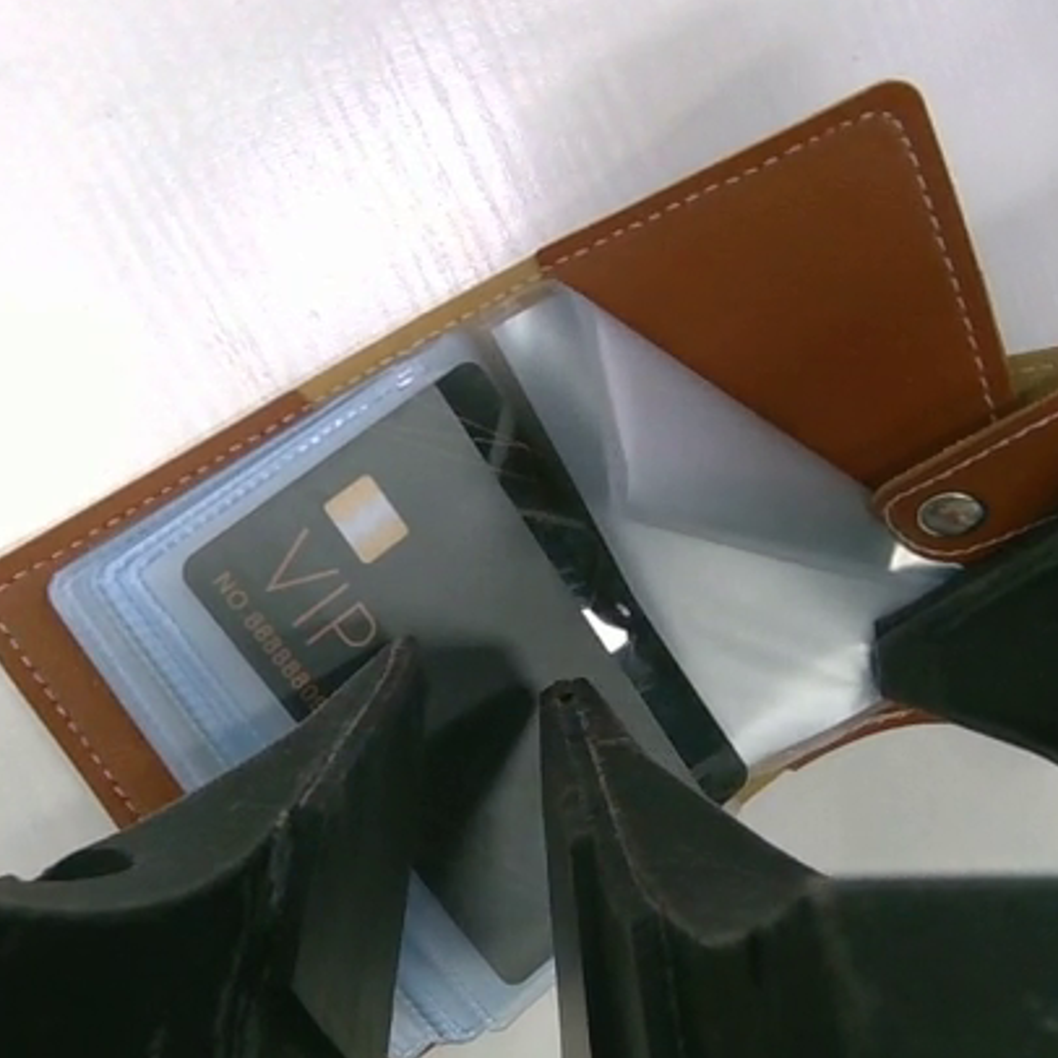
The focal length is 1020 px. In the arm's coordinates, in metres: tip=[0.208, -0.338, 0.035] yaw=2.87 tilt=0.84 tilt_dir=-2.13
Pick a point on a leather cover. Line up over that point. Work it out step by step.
Leather cover: at (809, 277)
Spot straight below the gripper: (460, 697)
Gap right in the image ≈ 0.045 m
Gap up in the image ≈ 0.060 m
Image right, in the arm's axes = (cos(yaw), sin(yaw)) = (cos(2.87), sin(2.87)) = (-0.963, 0.268)
Image up, in the arm's axes = (-sin(yaw), cos(yaw)) = (-0.268, -0.963)
Move = gap right · image right + gap up · image up = 0.045 · (-0.963, 0.268) + 0.060 · (-0.268, -0.963) = (-0.059, -0.046) m
New position = tip + move = (0.208, -0.338) + (-0.059, -0.046) = (0.149, -0.384) m
Distance to move = √((-0.059)² + (-0.046)²) = 0.075 m
Lined up before the move (within 0.02 m)? 0.075 ≥ 0.02, so no
